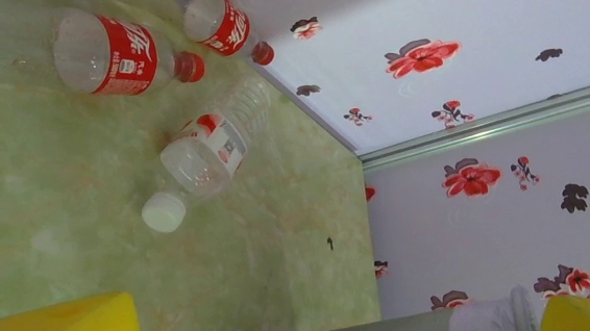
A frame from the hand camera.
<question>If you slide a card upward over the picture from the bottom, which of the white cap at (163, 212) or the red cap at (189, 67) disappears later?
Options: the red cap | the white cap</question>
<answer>the red cap</answer>
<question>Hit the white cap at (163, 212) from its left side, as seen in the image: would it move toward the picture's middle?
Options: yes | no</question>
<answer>yes</answer>
